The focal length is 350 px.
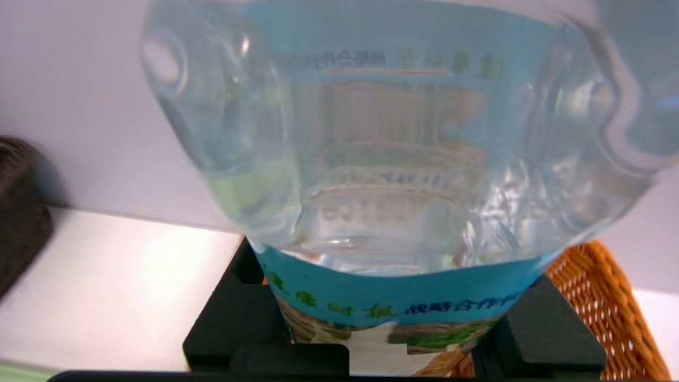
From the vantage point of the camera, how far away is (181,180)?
1.154ft

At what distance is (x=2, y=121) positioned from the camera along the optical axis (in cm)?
33.4

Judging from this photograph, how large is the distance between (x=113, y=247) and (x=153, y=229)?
44 mm

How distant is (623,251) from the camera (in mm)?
338

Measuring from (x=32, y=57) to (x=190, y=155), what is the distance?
0.484 feet

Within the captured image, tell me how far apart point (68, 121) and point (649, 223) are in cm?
53.3

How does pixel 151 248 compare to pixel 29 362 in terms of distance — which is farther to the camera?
pixel 151 248

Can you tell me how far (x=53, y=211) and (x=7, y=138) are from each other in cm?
11.3

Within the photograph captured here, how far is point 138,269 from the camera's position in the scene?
0.37 m

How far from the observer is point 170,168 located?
0.34m

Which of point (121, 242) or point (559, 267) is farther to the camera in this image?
point (121, 242)

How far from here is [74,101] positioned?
0.980ft

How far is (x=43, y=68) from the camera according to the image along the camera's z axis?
279mm

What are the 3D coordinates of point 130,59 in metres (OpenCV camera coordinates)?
(-0.160, -0.103, 0.259)

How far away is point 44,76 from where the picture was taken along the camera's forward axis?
28.5cm

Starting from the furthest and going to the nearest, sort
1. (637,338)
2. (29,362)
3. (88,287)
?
1. (88,287)
2. (29,362)
3. (637,338)

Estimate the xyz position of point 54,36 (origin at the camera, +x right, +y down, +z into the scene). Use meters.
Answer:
(-0.214, -0.119, 0.256)

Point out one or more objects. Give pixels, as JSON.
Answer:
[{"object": "bottle", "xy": [392, 159]}]
